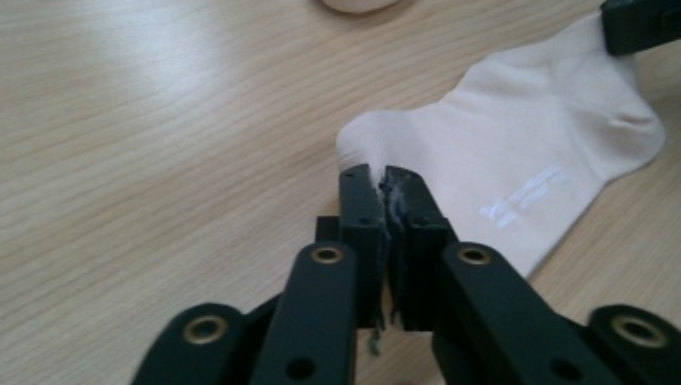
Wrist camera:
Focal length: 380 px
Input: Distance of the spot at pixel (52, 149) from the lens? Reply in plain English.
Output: In camera coordinates, the spot at pixel (52, 149) has a depth of 5.7 in.
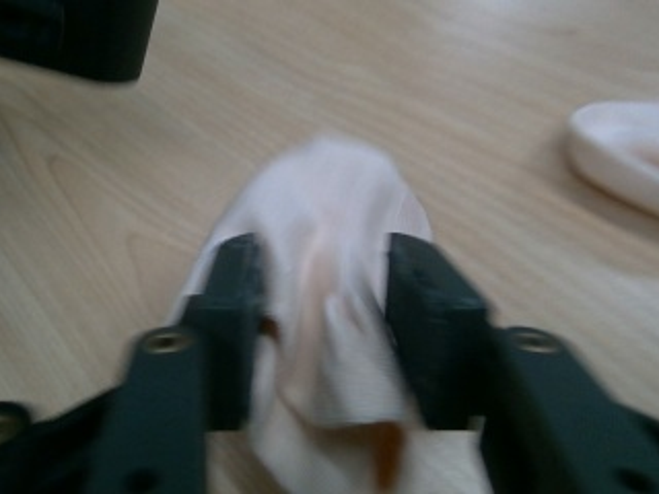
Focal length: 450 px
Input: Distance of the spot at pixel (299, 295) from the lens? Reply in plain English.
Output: In camera coordinates, the spot at pixel (299, 295) has a depth of 4.4 in.
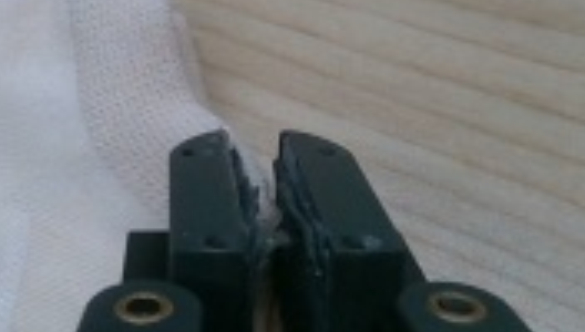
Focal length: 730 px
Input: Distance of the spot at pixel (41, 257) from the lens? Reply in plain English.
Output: In camera coordinates, the spot at pixel (41, 257) has a depth of 3.9 in.
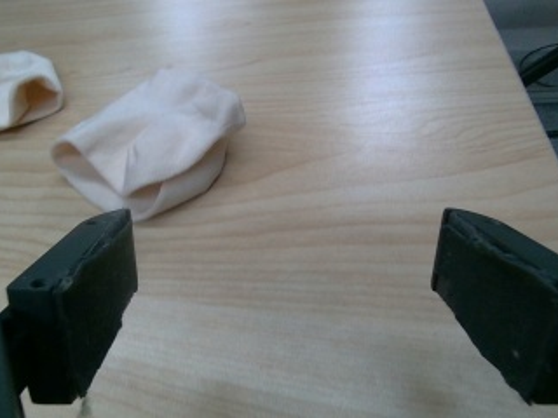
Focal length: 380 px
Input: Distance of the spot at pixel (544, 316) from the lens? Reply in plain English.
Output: In camera coordinates, the spot at pixel (544, 316) has a depth of 2.6 in.
